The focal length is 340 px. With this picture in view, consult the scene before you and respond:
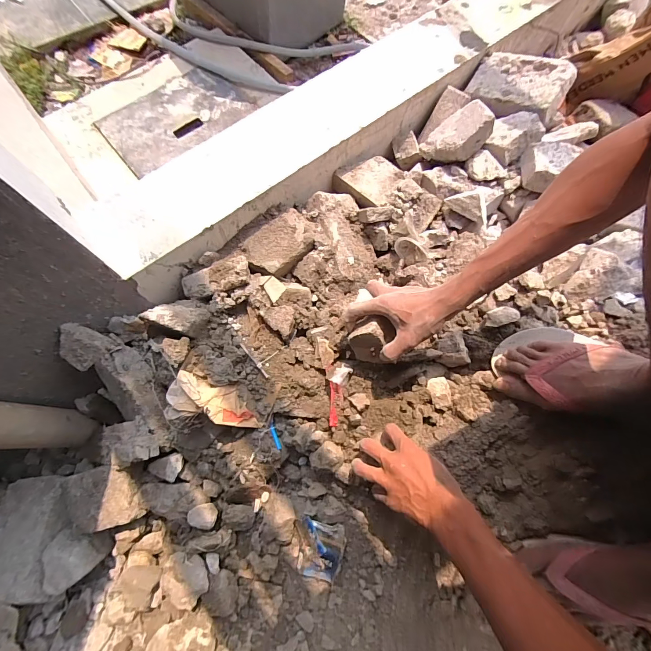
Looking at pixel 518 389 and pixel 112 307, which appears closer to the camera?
pixel 518 389

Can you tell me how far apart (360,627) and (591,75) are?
44.85 inches

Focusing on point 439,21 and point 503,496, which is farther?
point 439,21

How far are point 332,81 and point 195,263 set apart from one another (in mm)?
457

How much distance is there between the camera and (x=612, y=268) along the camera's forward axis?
494 mm

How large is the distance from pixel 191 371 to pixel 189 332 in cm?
6.2

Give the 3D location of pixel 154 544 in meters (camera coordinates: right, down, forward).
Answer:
(-0.306, 0.390, 0.606)

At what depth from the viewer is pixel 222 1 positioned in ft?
3.436

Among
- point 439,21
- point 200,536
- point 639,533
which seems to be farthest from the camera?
point 439,21

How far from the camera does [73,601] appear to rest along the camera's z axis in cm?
61.3

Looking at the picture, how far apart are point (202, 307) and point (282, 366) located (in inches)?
6.92

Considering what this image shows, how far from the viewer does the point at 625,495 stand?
0.435 meters

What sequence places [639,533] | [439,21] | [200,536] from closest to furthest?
[639,533] < [200,536] < [439,21]

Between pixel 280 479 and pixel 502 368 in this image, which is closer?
pixel 502 368

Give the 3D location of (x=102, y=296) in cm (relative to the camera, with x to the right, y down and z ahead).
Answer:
(-35.0, -4.5, 53.3)

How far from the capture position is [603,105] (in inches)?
28.19

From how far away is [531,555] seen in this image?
45.3cm

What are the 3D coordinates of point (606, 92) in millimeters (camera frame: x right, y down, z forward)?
(605, -502, 730)

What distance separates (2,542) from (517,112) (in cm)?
124.5

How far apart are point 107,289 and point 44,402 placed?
0.948 feet

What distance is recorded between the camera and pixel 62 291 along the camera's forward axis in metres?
0.475

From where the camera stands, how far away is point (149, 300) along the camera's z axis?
1.996ft

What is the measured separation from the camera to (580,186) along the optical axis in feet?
1.137
